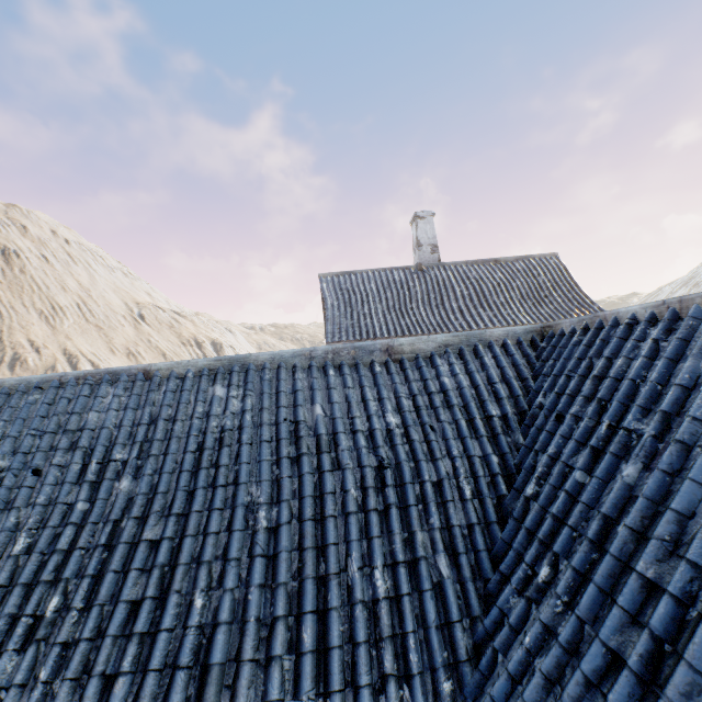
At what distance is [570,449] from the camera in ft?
9.37

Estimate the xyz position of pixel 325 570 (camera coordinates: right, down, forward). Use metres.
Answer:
(-0.21, 1.81, 2.89)

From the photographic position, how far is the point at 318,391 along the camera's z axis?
13.1 ft

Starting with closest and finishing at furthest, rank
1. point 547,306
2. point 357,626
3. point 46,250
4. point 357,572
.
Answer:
point 357,626 → point 357,572 → point 547,306 → point 46,250

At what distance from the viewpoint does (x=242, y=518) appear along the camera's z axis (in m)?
3.16

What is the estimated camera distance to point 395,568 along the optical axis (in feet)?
9.50

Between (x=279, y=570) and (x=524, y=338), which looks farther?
(x=524, y=338)

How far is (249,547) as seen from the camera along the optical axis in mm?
3037

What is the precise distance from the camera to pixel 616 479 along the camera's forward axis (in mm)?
2395

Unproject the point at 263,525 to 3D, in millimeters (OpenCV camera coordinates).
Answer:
(-771, 1546, 3102)

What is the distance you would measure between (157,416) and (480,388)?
11.8 feet

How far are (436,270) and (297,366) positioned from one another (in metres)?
11.7

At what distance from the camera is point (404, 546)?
3.01 metres

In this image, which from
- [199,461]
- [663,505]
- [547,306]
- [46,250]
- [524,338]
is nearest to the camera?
[663,505]

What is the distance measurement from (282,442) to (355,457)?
759 millimetres

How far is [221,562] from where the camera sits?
2.98 m

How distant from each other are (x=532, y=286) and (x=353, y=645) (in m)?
14.2

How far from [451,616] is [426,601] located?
0.66ft

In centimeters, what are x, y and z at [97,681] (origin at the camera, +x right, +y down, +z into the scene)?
(-176, 229, 243)

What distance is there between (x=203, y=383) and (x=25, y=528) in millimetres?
1925

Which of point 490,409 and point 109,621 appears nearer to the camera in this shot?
point 109,621

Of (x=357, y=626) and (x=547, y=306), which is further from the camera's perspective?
(x=547, y=306)

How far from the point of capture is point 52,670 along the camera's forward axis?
248cm
